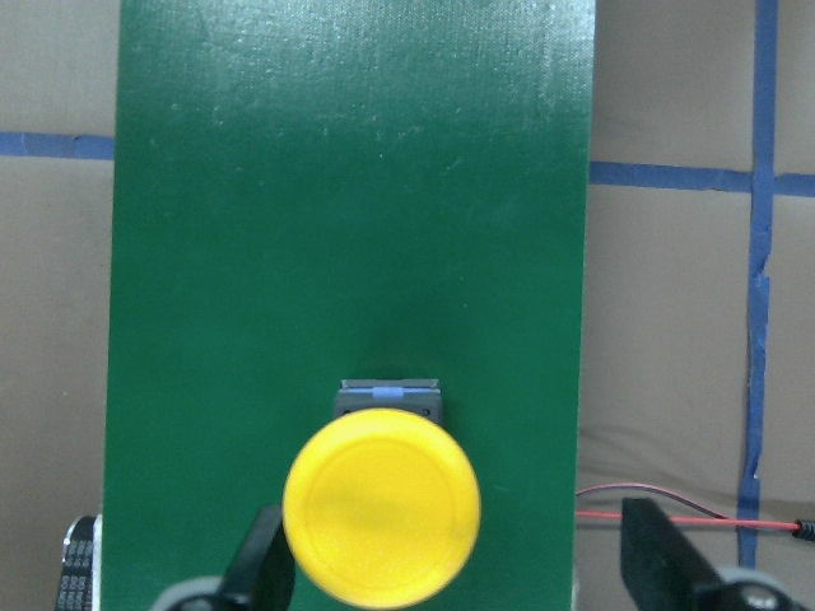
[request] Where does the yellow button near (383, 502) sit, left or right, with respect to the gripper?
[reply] Left, no doubt.
